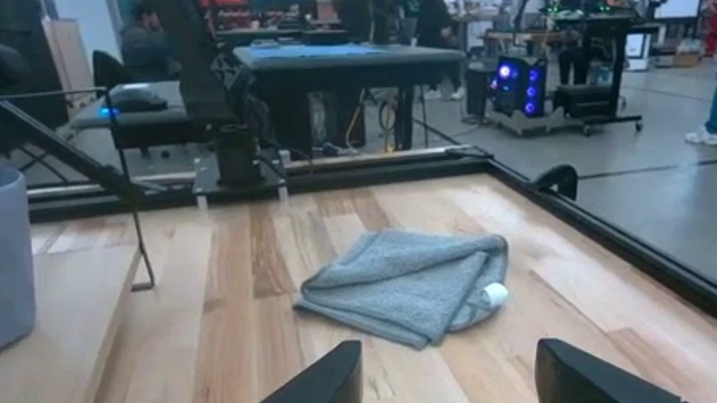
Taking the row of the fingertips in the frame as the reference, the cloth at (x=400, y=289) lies above it.
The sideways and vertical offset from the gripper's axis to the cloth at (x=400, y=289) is 10 millimetres left and 119 millimetres down.
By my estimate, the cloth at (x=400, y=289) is 449 millimetres from the camera.
